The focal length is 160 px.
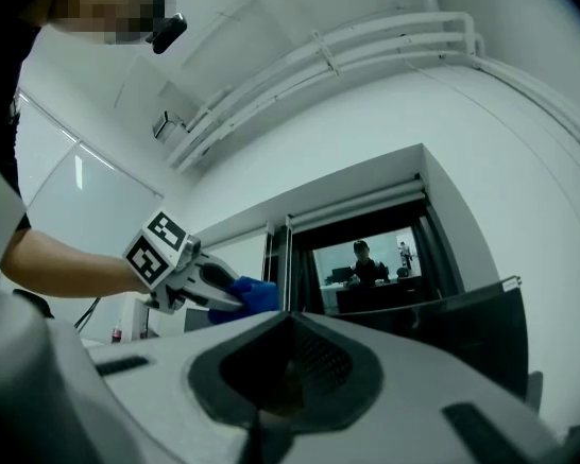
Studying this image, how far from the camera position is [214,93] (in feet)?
5.125

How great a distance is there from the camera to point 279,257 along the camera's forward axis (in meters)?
0.901

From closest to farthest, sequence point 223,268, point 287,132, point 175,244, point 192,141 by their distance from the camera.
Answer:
1. point 175,244
2. point 223,268
3. point 287,132
4. point 192,141

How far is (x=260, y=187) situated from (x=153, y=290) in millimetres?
813

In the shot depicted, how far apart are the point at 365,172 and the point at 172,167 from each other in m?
2.210

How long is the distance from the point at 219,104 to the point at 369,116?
129.6 centimetres

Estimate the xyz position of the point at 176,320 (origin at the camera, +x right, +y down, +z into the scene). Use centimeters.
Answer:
(-90.5, 69.9, 103.1)

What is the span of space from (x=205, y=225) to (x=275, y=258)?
0.590 meters

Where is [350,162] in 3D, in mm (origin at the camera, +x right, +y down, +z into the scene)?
(253, -294, 628)

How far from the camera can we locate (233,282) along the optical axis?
0.264 metres

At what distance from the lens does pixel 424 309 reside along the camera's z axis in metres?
0.132

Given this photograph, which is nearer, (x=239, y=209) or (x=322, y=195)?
(x=322, y=195)

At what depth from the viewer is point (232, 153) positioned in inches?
66.55

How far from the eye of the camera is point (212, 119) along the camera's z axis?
1302mm

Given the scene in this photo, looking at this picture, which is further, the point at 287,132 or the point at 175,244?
the point at 287,132

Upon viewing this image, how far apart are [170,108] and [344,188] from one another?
236.0 centimetres

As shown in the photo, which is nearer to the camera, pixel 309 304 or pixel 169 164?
pixel 309 304

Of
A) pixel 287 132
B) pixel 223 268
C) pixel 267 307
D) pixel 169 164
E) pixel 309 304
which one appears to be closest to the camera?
pixel 267 307

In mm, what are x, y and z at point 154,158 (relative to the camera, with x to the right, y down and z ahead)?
(-1644, -897, 1522)

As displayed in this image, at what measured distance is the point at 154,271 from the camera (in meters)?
0.165

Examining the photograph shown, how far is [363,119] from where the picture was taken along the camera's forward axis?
2.427ft

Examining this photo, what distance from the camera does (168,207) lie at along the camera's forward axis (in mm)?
1597

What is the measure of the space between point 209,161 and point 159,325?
2.120 m
